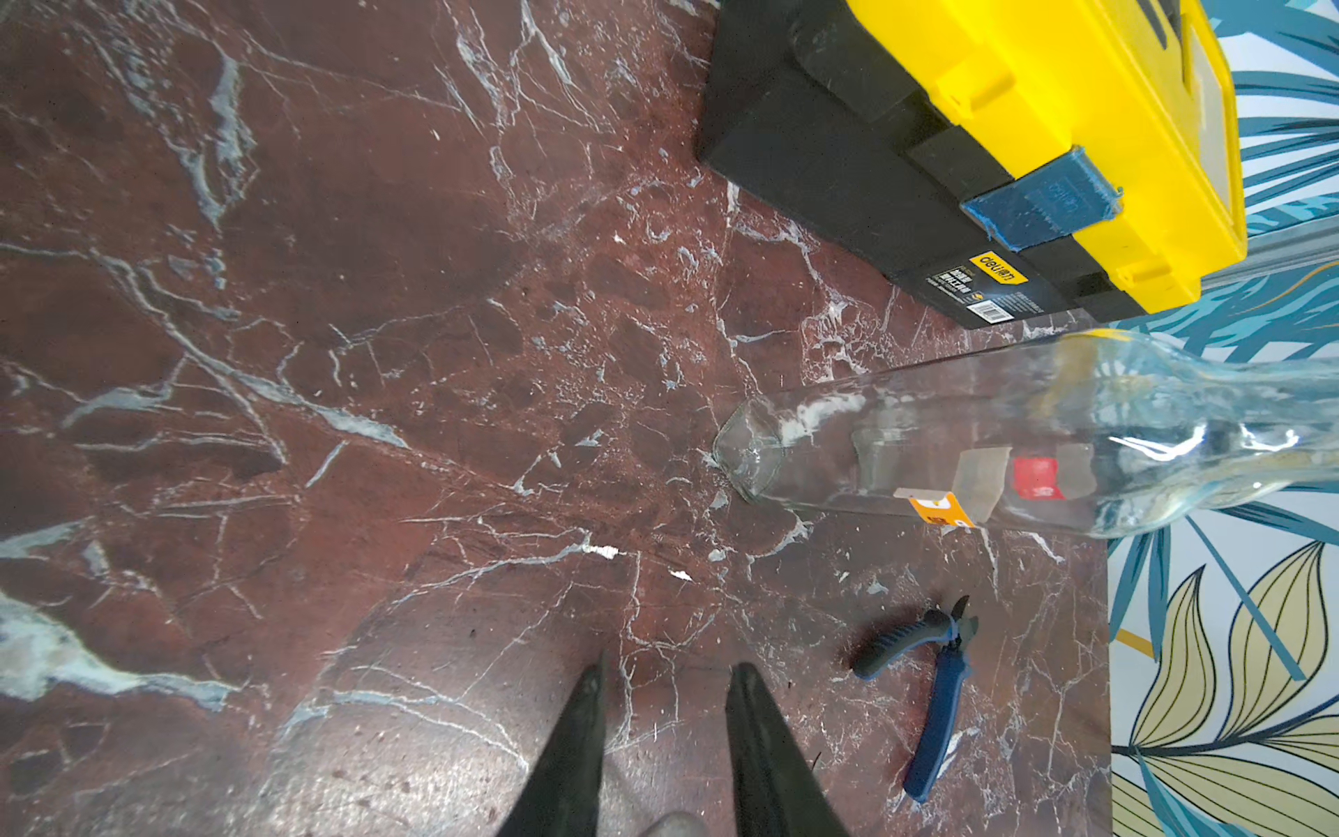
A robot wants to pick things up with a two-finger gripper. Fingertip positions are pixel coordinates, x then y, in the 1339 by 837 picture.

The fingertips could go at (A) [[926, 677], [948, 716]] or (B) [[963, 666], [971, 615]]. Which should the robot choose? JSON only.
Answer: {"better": "A", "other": "slips"}

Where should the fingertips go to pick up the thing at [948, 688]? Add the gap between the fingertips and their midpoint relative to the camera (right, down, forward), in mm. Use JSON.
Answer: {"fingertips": [[928, 653], [935, 598]], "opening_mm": 42, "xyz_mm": [219, 162, 389]}

